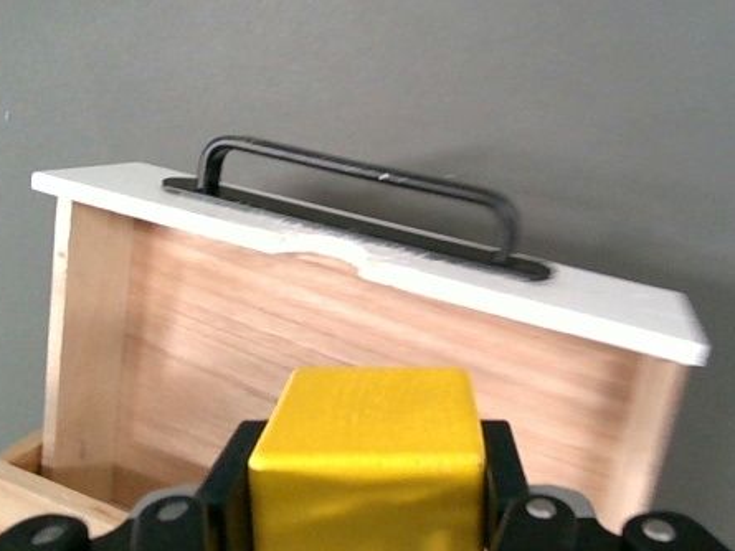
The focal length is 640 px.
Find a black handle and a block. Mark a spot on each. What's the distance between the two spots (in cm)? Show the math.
Black handle: at (208, 185), depth ≈ 33.3 cm
Block: at (367, 469), depth ≈ 12.8 cm
Offset in the image plane ≈ 11.9 cm
Depth offset = 33.3 − 12.8 = 20.5 cm
Straight-line distance = √(offset in the image plane² + depth offset²) = √(11.9² + 20.5²) = 23.7 cm
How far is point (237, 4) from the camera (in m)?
0.452
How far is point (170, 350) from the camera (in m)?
0.388
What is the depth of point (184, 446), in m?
0.398
